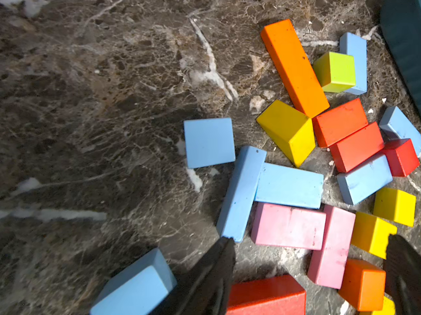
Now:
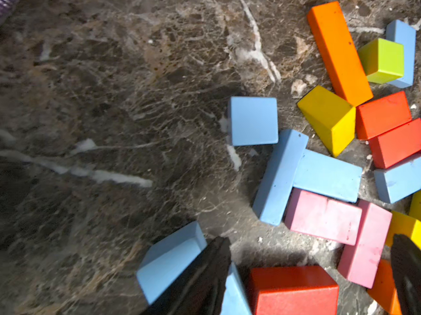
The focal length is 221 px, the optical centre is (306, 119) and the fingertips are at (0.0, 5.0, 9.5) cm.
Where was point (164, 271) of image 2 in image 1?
[120, 304]
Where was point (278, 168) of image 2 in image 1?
[238, 185]
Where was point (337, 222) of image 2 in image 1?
[302, 230]
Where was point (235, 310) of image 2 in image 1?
out of view
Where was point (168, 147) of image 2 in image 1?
[123, 176]
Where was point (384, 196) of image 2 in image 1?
[347, 198]
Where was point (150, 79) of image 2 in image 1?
[98, 109]
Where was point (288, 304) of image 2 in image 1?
out of view
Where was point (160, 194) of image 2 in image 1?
[116, 225]
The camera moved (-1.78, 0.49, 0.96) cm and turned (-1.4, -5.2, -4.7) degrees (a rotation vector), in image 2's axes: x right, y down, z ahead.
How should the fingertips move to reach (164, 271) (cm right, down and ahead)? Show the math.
In image 1: (120, 304)
Lens distortion: small
Corrected for the turn = (120, 304) rotated by (1.4, 5.2, 4.7) degrees = (142, 269)
Shift in x = 142 - 164 = -22 px
Pixels from centre = 142 - 306 = -164 px
Depth = (focal length · move right - pixels from centre · move ahead) / shift = (221 · (-1.78) - (-164) · 0.96) / (-22) = (-393.38 - (-157.44)) / (-22) = -235.94 / (-22) = 10.7 cm
Right of the camera ≈ -6.9 cm
Down from the camera ≈ 6.9 cm
From the fingertips = (right, down, depth) - fingertips = (-6.9, 6.9, 10.7) - (0.0, 5.0, 9.5) = (-6.9, 1.9, 1.2) cm
Would the fingertips close on that exact spot? no
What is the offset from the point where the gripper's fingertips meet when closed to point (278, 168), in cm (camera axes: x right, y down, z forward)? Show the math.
In image 1: (238, 185)
Lens distortion: small
Corrected for the turn = (238, 185) rotated by (1.4, 5.2, 4.7) degrees = (255, 173)
Shift in x = 255 - 278 = -23 px
Pixels from centre = 255 - 306 = -51 px
Depth = (focal length · move right - pixels from centre · move ahead) / shift = (221 · (-1.78) - (-51) · 0.96) / (-23) = (-393.38 - (-48.96)) / (-23) = -344.42 / (-23) = 15.0 cm
Right of the camera ≈ -1.9 cm
Down from the camera ≈ 3.1 cm
From the fingertips = (right, down, depth) - fingertips = (-1.9, 3.1, 15.0) - (0.0, 5.0, 9.5) = (-1.9, -1.9, 5.5) cm
Would the fingertips close on that exact spot? no
